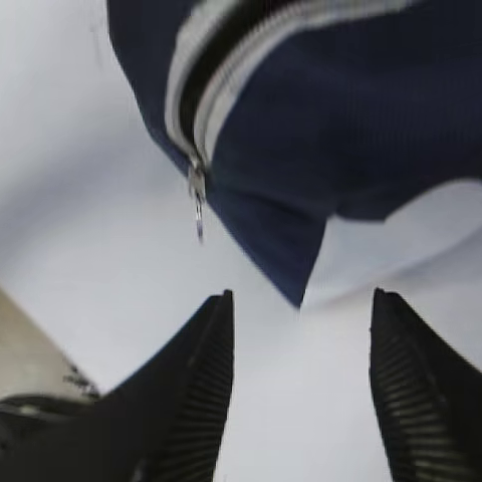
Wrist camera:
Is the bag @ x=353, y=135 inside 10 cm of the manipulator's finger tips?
yes
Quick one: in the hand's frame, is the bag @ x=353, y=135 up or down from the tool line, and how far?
up: 4.2 cm
